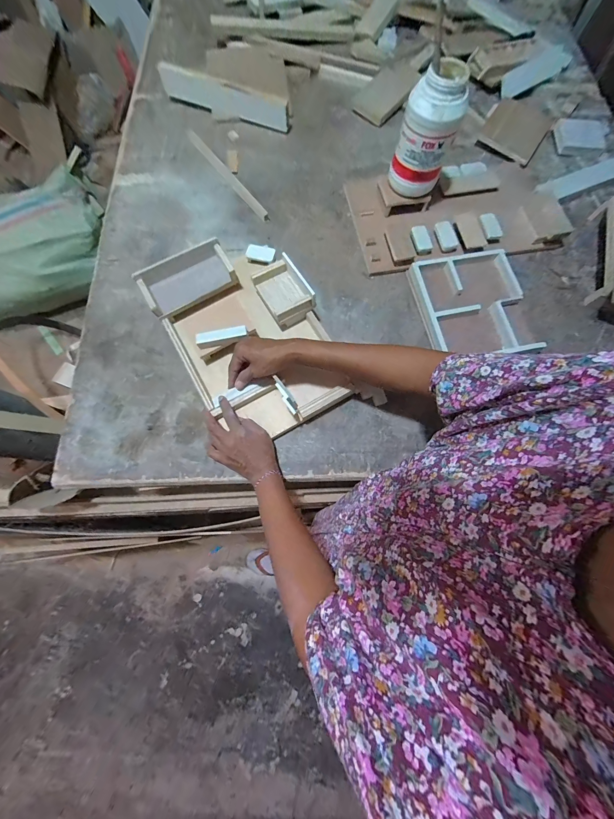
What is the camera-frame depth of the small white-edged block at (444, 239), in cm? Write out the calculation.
Opposite edges: (441, 221), (452, 252)
Real size across the line of sight: about 6.6 cm
Apparent size = sqrt((452 - 441)^2 + (252 - 221)^2) = 33 px
Focal length: about 280 px
Distance = focal length * real size / apparent size = 280 * 6.6 / 33 = 56.0 cm
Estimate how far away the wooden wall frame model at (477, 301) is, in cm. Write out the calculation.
Opposite edges: (408, 270), (545, 347)
Real size across the line of sight: about 29.8 cm
Apparent size = sqrt((545 - 408)^2 + (347 - 270)^2) = 157 px
Distance = focal length * real size / apparent size = 280 * 29.8 / 157 = 53.1 cm
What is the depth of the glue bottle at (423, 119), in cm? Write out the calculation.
Opposite edges: (456, 58), (399, 195)
Real size across the line of sight: about 26.8 cm
Apparent size = sqrt((456 - 399)^2 + (195 - 58)^2) = 148 px
Distance = focal length * real size / apparent size = 280 * 26.8 / 148 = 50.7 cm
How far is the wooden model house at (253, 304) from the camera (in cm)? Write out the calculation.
Opposite edges: (199, 244), (301, 423)
Real size across the line of sight: about 36.2 cm
Apparent size = sqrt((301 - 199)^2 + (423 - 244)^2) = 206 px
Distance = focal length * real size / apparent size = 280 * 36.2 / 206 = 49.2 cm
